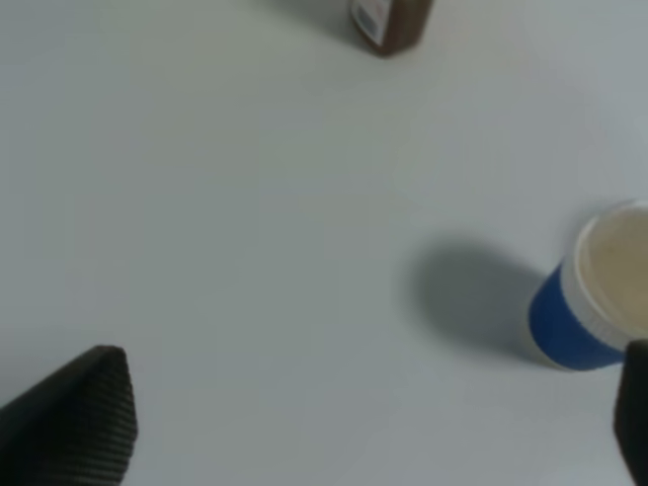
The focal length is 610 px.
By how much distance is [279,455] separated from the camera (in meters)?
0.301

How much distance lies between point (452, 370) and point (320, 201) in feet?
0.415

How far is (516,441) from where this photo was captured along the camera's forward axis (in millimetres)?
316

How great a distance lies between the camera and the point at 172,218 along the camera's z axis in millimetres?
363

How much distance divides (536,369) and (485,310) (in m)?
0.041

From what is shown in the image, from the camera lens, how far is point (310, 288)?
0.349m

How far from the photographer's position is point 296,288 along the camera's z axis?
0.348 m

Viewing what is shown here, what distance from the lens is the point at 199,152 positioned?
38.9cm

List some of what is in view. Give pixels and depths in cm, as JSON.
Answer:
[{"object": "narrow bottle", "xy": [389, 22], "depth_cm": 41.8}, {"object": "blue cup", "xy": [573, 325], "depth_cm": 30.3}]

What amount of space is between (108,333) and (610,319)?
244mm

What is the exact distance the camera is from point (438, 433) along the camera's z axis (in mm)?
314

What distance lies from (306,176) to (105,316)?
0.145m

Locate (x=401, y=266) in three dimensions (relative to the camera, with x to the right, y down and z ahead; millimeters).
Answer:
(46, 16, 362)

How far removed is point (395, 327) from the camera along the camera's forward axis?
34.3cm

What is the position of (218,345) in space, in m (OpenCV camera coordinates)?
(-0.055, 0.056, 0.326)
